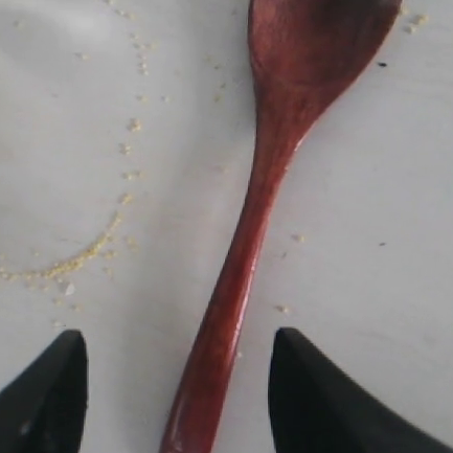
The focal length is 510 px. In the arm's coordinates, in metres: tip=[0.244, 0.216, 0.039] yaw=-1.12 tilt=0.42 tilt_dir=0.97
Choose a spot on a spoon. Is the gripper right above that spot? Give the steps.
Spoon: pixel (310, 46)
Spot straight below the gripper: (204, 334)
Gap right in the image ≈ 0.030 m
Gap up in the image ≈ 0.087 m
Image right, in the arm's axes = (cos(yaw), sin(yaw)) = (cos(-1.12), sin(-1.12)) = (0.436, -0.900)
Image up, in the arm's axes = (-sin(yaw), cos(yaw)) = (0.900, 0.436)
Move = gap right × image right + gap up × image up = 0.030 × (0.436, -0.900) + 0.087 × (0.900, 0.436) = (0.091, 0.011) m
Goal = tip + move = (0.244, 0.216) + (0.091, 0.011) = (0.335, 0.227) m
Distance to move = √(0.091² + 0.011²) = 0.092 m
Lined up (within 0.02 m)? 0.092 ≥ 0.02, so no
